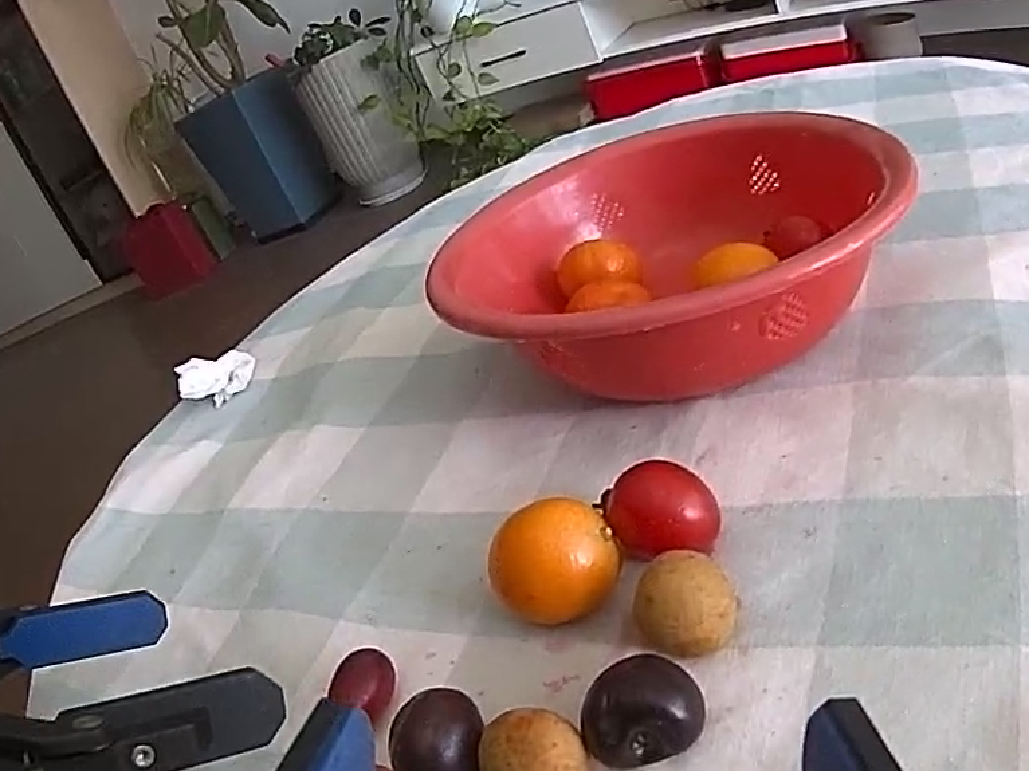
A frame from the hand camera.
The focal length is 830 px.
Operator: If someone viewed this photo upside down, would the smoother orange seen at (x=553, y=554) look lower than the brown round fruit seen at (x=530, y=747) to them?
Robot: yes
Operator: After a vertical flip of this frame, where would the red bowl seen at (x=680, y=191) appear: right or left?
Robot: right
